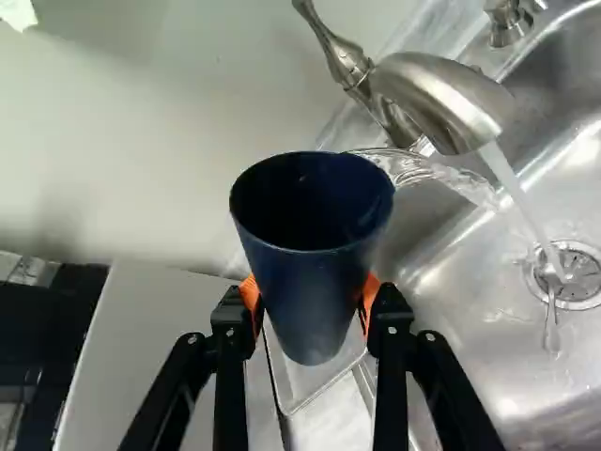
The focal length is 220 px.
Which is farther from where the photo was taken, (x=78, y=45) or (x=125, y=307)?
(x=125, y=307)

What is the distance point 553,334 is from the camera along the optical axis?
0.35 m

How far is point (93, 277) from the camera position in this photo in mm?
378

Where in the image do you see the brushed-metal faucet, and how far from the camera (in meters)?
[437,93], 0.150 meters

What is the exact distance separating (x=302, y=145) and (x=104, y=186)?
369mm

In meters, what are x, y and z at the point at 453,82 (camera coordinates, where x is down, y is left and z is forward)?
(-0.100, -0.093, 0.144)

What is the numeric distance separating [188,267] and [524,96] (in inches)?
29.36

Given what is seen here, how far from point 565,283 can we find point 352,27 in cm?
54.0

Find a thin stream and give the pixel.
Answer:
(519, 199)

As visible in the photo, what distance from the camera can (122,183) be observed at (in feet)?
1.31

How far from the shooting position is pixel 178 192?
44.1cm

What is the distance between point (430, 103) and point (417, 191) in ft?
0.91

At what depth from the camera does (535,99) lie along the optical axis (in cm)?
34.0

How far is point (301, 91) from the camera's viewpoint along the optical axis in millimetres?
393

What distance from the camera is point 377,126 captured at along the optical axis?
1.454ft

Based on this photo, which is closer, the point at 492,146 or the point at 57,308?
the point at 492,146

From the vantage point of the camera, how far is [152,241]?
1.622 feet

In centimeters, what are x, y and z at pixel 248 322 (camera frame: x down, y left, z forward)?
(5.2, 3.7, 13.3)

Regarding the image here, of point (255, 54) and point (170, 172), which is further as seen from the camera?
point (170, 172)
